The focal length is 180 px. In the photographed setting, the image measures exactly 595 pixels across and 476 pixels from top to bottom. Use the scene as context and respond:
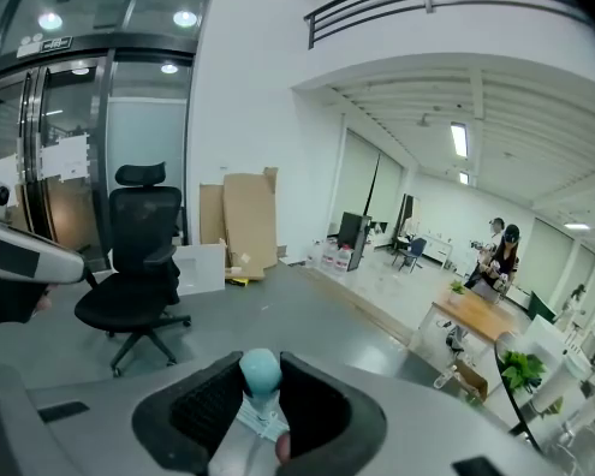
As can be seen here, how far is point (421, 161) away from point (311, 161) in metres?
4.131

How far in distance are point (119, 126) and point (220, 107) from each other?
1.079m

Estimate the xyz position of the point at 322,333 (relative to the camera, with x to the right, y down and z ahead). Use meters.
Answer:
(0.229, 0.783, 1.387)

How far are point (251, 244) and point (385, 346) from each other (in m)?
1.706

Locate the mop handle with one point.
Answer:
(260, 375)

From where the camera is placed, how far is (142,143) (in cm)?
141.7

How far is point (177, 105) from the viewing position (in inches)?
60.14

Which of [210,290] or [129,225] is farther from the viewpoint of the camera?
[210,290]

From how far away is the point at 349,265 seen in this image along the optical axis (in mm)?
3163

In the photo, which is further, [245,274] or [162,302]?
[245,274]

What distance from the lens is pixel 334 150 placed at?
9.201 feet

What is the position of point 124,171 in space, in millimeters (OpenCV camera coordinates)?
(-1014, -447, 786)

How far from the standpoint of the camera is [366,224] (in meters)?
3.184

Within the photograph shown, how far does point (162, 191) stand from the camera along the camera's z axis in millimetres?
915

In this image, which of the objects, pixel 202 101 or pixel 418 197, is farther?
pixel 418 197

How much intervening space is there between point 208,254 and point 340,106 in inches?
112.99

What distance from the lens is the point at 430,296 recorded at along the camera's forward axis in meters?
2.984

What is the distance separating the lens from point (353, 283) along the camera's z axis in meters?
2.891
